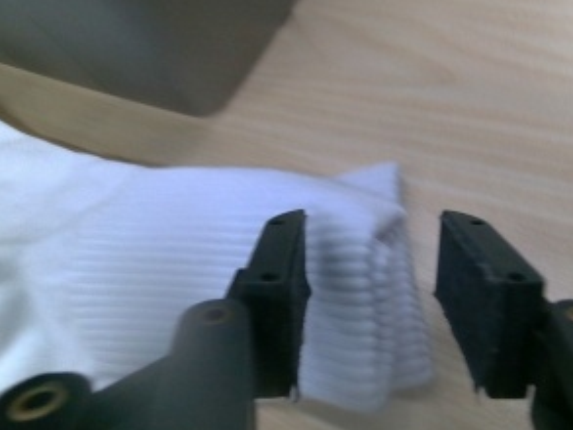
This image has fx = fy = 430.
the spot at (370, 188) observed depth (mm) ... 136
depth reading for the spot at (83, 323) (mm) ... 124
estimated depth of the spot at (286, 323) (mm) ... 73
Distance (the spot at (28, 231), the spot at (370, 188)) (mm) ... 116
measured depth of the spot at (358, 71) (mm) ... 172
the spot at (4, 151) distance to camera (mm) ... 190
